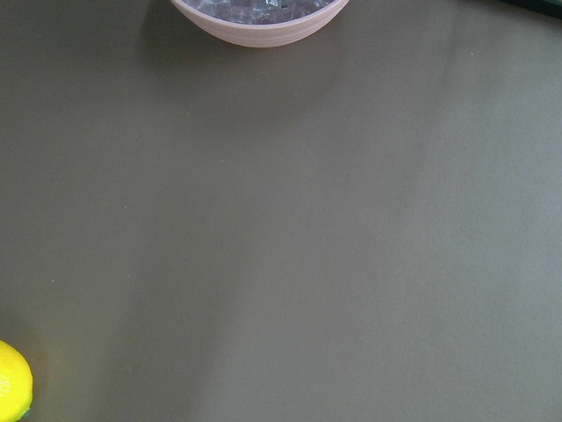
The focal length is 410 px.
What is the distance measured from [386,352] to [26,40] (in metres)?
0.467

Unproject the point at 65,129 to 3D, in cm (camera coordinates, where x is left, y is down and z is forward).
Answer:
(21.3, -7.9, 39.8)

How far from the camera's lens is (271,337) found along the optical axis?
377 millimetres

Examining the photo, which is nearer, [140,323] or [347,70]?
[140,323]

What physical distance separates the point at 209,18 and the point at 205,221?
0.177m

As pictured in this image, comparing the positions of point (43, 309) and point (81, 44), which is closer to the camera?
point (43, 309)

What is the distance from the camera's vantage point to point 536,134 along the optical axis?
15.58 inches

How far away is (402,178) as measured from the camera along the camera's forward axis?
1.285ft

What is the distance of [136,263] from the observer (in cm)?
38.4

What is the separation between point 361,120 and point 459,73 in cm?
11.0

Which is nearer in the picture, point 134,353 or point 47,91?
point 134,353

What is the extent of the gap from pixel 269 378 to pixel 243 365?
0.086 feet

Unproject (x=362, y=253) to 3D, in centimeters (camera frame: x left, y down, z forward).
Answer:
(-7.6, 4.2, 38.4)

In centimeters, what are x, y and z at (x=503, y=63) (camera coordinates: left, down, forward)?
(-22.1, -14.5, 40.3)

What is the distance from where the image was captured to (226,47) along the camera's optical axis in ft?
1.333

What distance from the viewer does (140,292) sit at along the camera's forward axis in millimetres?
382

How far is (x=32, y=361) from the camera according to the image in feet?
1.231

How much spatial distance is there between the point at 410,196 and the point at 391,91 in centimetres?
10.5

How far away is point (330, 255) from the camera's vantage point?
0.384m

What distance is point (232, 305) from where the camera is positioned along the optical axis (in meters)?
0.380

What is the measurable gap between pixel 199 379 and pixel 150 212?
0.532 ft
